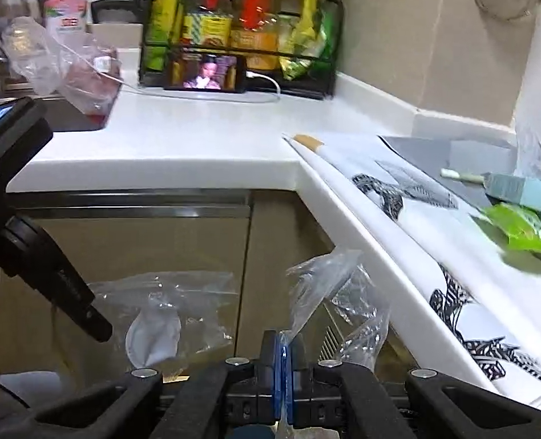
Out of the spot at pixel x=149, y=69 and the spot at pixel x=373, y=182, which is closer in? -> the spot at pixel x=373, y=182
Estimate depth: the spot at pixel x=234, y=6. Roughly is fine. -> 32 inches
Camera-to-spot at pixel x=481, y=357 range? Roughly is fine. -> 9 inches
